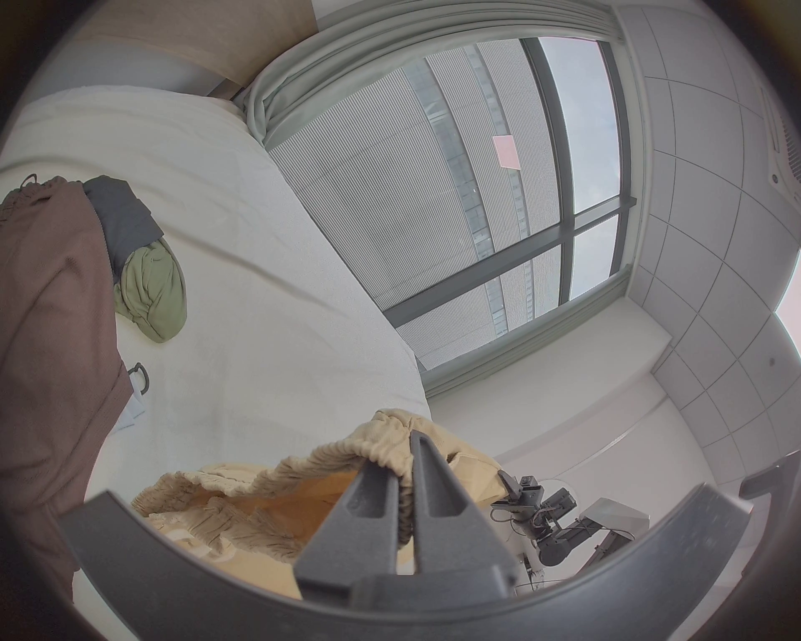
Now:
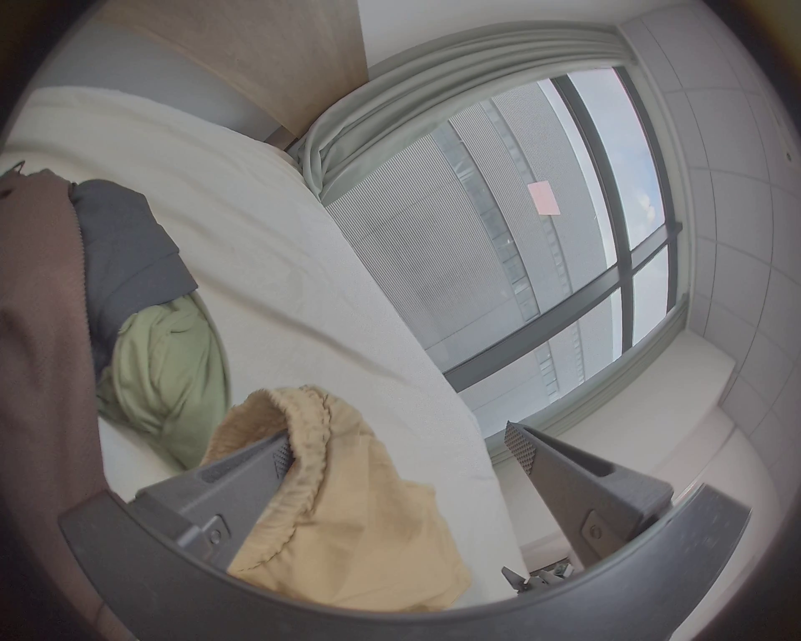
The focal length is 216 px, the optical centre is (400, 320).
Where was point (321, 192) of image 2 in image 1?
[265, 138]
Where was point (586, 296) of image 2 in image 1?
[527, 247]
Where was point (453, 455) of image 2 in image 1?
[374, 372]
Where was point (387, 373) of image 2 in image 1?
[311, 299]
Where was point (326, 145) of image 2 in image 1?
[270, 95]
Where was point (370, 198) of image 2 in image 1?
[313, 143]
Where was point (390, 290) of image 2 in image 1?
[331, 230]
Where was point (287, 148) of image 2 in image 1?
[233, 97]
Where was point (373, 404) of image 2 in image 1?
[293, 318]
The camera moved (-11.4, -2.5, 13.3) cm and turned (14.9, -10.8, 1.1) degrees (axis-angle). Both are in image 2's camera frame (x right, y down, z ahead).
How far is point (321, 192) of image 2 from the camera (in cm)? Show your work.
Same point in image 1: (265, 138)
Lens distortion: too large to triangulate
Depth ≈ 82.9 cm
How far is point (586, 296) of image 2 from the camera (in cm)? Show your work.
Same point in image 1: (527, 247)
Lens distortion: too large to triangulate
Depth ≈ 119.4 cm
